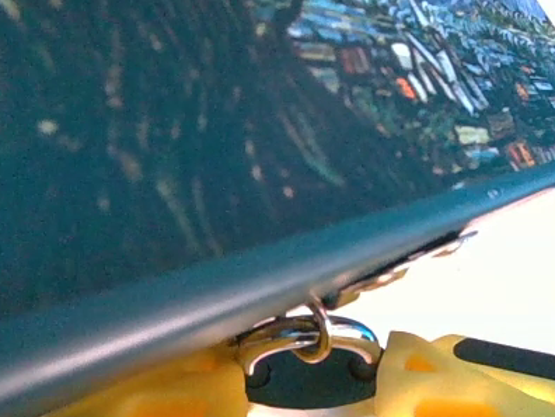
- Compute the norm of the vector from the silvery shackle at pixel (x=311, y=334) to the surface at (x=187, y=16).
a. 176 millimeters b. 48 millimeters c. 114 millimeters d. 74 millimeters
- b.
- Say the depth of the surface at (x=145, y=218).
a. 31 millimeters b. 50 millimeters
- b.
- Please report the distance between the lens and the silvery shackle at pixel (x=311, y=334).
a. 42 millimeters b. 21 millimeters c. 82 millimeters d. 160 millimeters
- c.
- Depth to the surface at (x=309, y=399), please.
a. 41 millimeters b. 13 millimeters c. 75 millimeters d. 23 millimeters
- c.
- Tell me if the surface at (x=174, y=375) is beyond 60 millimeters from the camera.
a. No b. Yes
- b.
